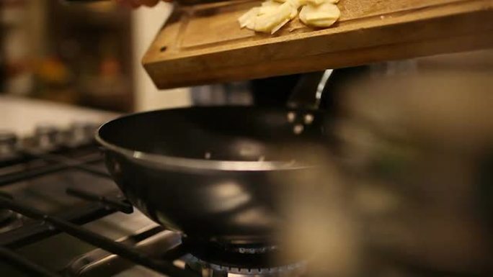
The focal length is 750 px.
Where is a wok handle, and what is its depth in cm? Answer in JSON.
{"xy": [309, 90], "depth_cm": 97.9}
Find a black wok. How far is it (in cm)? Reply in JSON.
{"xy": [211, 165], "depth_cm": 72.4}
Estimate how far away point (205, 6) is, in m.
0.927
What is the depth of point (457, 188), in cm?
88.7
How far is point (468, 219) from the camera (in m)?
0.863
